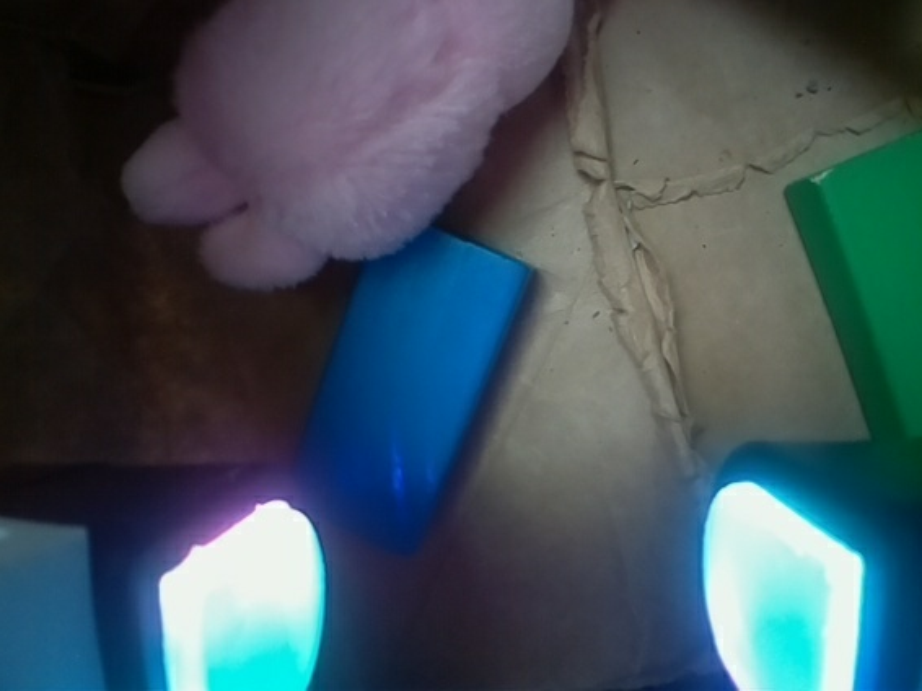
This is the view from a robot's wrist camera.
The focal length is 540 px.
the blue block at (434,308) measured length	6.9 cm
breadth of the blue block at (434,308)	3.4 cm
